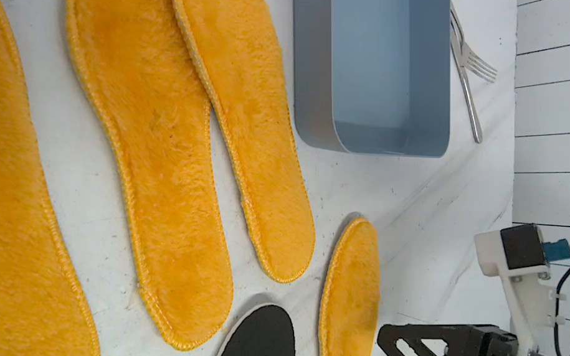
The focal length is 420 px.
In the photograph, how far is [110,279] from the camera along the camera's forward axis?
0.22 meters

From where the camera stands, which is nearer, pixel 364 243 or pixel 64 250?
pixel 64 250

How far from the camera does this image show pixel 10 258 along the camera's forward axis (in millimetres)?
177

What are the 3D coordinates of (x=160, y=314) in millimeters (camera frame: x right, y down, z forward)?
(-69, 72, 230)

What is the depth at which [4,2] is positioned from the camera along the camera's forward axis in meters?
0.18

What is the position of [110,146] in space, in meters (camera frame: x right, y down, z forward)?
(-0.091, -0.015, 0.217)

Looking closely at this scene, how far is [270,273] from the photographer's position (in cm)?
29.3

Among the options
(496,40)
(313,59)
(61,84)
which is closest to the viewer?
(61,84)

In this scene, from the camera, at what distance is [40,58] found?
19.2 centimetres

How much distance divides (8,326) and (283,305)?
184 mm

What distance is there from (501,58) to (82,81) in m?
0.65

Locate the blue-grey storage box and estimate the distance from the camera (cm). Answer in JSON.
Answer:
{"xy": [370, 7], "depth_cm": 39.3}

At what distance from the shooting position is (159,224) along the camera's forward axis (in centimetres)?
23.1

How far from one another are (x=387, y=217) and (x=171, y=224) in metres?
0.25

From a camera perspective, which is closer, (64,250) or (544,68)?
(64,250)

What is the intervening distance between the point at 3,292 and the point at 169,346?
97 millimetres

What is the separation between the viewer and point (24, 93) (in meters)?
0.18

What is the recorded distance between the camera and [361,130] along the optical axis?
386 millimetres
